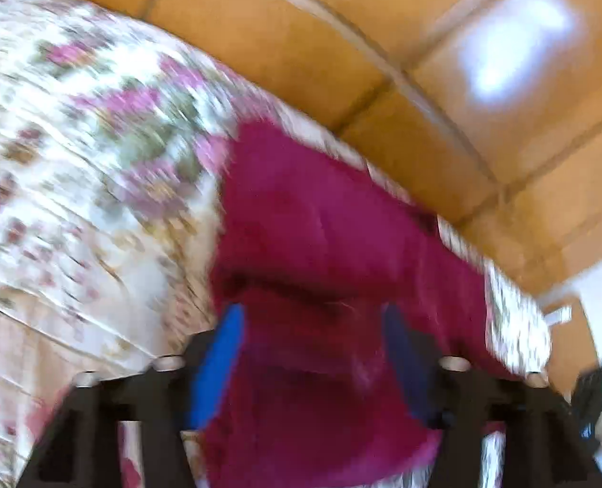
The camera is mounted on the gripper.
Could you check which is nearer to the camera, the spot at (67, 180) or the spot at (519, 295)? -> The spot at (67, 180).
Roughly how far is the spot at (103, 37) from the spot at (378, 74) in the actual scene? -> 0.394 m.
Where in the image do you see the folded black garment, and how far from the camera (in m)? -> This image doesn't seem to have a folded black garment in it.
